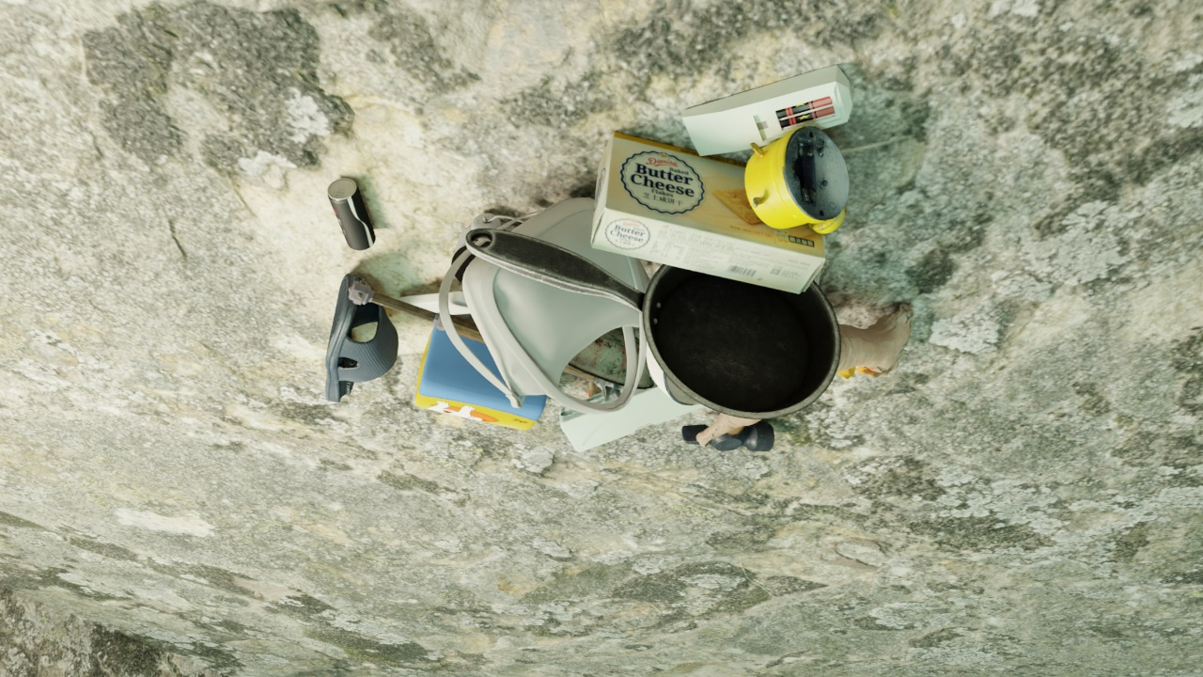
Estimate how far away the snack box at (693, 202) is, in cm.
80.2
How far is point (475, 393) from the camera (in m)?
1.071
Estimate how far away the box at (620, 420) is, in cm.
110.4
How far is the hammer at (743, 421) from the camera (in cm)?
108.5
